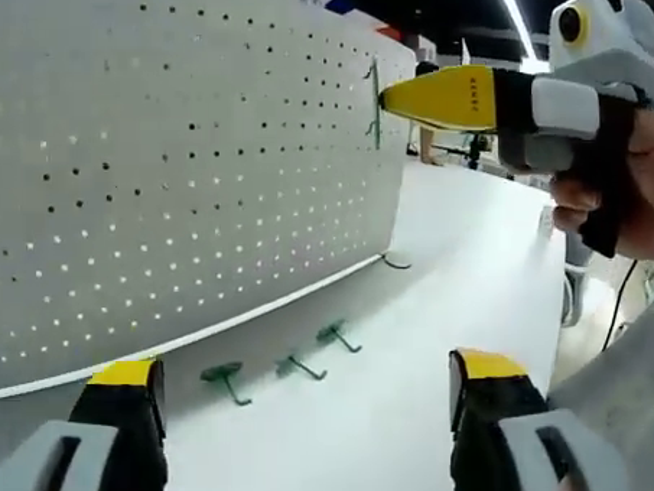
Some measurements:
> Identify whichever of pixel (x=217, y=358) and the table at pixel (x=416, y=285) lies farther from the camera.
table at pixel (x=416, y=285)
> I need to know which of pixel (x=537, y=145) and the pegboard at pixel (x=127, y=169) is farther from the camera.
pegboard at pixel (x=127, y=169)
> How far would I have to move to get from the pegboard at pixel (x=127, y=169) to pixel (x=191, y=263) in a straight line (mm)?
114
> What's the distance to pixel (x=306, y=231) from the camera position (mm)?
386
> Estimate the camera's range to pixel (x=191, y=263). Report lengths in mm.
280
